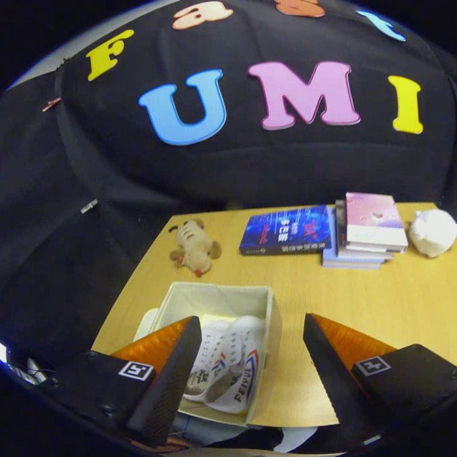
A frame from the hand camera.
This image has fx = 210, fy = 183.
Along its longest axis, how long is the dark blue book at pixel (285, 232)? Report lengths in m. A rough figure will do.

roughly 0.26 m

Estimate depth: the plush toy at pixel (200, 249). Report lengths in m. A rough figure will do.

roughly 0.62 m

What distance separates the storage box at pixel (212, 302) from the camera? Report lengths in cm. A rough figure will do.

roughly 41 cm

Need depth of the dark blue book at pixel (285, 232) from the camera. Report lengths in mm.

roughly 597 mm

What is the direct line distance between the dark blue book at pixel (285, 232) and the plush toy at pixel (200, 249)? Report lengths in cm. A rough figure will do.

roughly 26 cm

